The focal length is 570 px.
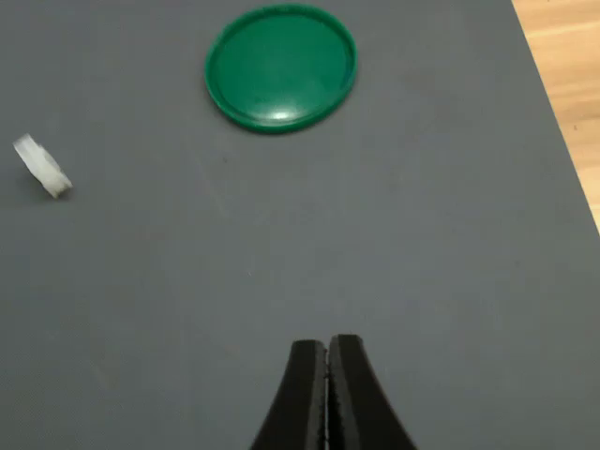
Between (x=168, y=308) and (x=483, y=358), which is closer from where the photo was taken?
(x=483, y=358)

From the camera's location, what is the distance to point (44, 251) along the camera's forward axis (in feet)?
0.993

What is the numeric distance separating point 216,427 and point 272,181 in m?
0.126

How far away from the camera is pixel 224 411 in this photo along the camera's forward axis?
258 millimetres

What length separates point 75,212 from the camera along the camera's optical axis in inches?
12.24

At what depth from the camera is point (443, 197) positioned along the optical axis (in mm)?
289

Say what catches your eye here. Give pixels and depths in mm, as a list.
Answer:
- green lid (279, 66): 334 mm
- dark grey mat (375, 244): 283 mm
- white terminal (43, 168): 301 mm

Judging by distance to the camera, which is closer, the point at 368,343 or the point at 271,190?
the point at 368,343

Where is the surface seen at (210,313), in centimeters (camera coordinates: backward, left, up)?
(-27.8, 4.4, -4.3)

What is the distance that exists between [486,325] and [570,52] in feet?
0.543

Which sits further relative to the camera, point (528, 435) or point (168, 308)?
point (168, 308)

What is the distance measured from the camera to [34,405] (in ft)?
0.883

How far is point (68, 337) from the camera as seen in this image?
11.08 inches

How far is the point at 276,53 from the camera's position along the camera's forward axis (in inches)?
13.31

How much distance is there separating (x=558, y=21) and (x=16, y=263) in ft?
1.072

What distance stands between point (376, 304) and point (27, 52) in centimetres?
27.5

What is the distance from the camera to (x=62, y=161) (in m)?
0.326

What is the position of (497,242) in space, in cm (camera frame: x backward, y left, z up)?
(-27.6, -9.5, -0.8)
